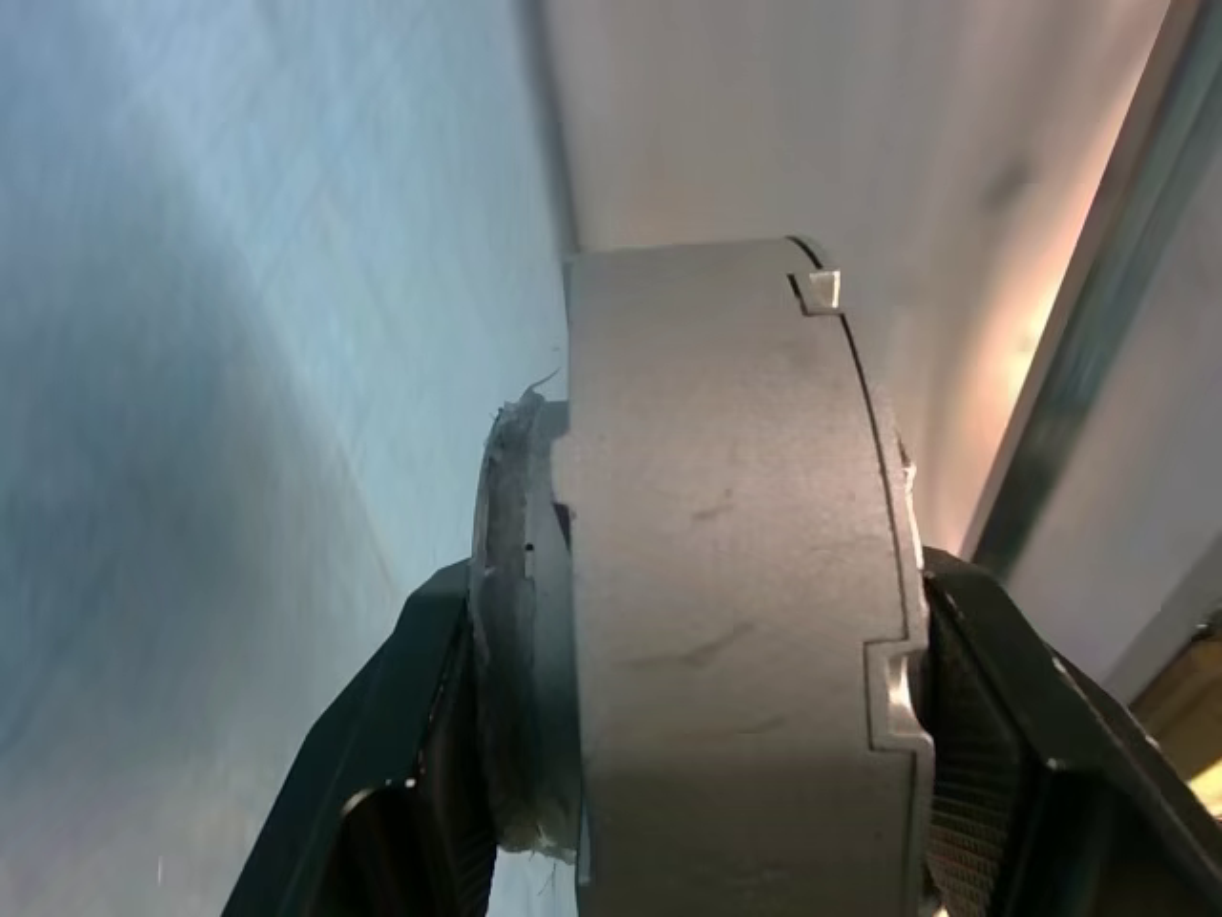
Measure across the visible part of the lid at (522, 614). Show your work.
True span ~ 5.0 cm
Edges: (515, 402), (531, 849)
Apparent span = sqrt((531 - 515)**2 + (849 - 402)**2) = 447 px
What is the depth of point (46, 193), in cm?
11.2
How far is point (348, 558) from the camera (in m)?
0.211
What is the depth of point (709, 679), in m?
0.065
